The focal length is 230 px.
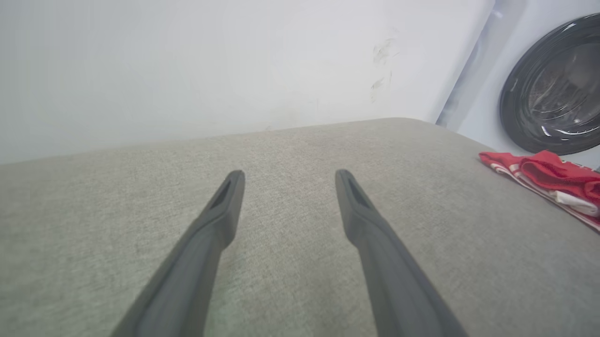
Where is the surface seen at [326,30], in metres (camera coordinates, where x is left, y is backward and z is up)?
(-0.061, -0.499, 0.286)

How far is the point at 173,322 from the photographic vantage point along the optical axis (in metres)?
0.05

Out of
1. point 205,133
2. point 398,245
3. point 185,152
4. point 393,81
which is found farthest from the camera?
point 393,81

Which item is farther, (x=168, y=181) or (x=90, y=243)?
(x=168, y=181)

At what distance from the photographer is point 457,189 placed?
24.8cm

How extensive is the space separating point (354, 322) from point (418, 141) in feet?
1.03

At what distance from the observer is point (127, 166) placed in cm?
20.0

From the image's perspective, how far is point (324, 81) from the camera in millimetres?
565

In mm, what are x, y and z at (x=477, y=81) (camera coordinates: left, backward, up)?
(-641, -793, 281)

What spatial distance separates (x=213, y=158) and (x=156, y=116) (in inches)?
9.80

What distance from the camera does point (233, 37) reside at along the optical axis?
40.8cm

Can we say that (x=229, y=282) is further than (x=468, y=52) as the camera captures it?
No

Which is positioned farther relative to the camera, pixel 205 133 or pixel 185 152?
pixel 205 133

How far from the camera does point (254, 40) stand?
430mm

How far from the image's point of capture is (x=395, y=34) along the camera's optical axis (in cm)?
60.4

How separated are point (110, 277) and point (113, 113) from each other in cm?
34.9

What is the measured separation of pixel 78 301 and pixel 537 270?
29.9 centimetres

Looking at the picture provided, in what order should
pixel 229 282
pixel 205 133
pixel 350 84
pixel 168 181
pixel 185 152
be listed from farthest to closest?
pixel 350 84
pixel 205 133
pixel 185 152
pixel 168 181
pixel 229 282

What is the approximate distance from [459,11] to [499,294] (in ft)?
2.74

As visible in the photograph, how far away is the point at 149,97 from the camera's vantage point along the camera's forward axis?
1.246ft

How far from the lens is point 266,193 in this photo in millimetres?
190

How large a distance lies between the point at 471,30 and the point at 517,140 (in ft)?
1.43

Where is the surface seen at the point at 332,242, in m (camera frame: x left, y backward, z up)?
(-0.023, -0.156, -0.057)
